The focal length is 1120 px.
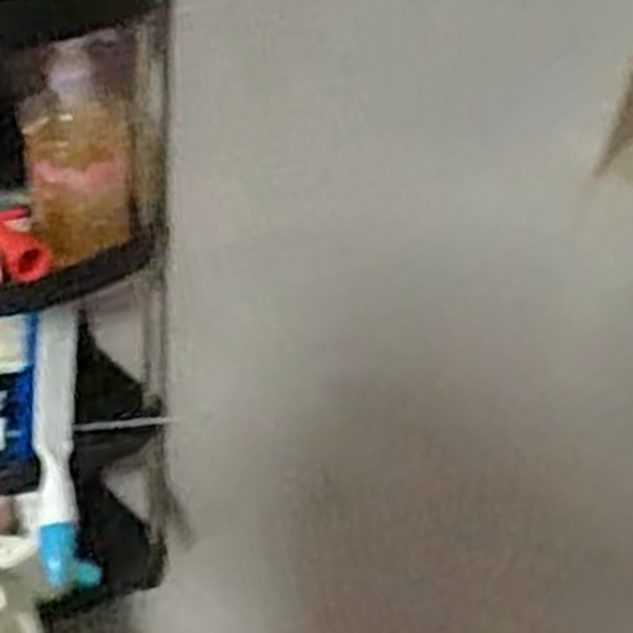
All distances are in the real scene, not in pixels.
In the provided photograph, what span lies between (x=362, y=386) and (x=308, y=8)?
0.45 m

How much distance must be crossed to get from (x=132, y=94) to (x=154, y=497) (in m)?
0.61

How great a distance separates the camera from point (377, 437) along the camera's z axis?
3.936 feet

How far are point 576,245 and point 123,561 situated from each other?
0.67 m

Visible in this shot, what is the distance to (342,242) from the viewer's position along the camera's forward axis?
106.4 centimetres

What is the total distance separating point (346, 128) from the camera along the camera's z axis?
967 mm

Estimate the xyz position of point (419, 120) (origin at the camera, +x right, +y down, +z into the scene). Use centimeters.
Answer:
(8.9, -16.9, 95.6)

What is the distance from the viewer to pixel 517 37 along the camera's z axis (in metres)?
0.88

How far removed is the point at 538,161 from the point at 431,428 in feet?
1.11

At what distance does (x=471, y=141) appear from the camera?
961mm

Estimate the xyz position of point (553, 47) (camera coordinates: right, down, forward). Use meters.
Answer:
(0.190, -0.215, 0.878)

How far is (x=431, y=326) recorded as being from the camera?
111.0 centimetres

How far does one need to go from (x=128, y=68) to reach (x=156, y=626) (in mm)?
763

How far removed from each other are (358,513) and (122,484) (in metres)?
0.28

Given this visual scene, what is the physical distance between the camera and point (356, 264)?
107.8 centimetres

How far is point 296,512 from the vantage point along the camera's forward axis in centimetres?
125.8

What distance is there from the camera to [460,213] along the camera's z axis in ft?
3.32

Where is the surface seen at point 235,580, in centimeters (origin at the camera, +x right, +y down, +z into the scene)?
(-9.1, 29.3, 132.2)
